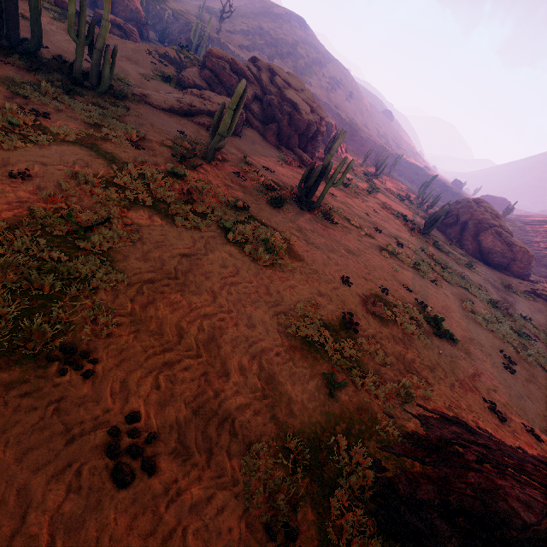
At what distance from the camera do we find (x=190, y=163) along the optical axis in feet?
36.8

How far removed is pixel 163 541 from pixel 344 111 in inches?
3092

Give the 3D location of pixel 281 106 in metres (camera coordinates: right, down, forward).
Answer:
(0.67, -13.81, 22.61)

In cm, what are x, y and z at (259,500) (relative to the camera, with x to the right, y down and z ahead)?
(-19, 307, 370)

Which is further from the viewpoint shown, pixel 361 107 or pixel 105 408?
pixel 361 107

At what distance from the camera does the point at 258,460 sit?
4.07 metres

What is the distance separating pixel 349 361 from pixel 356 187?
2353cm

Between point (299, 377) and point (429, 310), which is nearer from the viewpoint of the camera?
point (299, 377)

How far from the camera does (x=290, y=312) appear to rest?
279 inches

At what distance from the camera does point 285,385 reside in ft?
17.4

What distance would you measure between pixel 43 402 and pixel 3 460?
2.05 feet

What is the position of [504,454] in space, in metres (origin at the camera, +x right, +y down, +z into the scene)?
(4.45, 3.48, 5.27)

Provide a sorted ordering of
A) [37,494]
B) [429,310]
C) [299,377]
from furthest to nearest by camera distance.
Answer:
[429,310] > [299,377] > [37,494]

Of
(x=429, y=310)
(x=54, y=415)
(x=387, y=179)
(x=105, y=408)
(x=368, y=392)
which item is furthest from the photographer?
(x=387, y=179)

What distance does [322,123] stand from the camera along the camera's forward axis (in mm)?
26641

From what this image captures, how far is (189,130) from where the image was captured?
14.5 metres

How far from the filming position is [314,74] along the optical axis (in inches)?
2594

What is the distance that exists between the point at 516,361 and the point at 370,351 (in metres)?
9.68

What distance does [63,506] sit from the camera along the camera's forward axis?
286cm

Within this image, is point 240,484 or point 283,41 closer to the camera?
point 240,484

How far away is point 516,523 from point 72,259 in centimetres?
813

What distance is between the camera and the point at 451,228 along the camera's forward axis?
30.7 metres

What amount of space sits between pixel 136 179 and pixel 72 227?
3.20 m
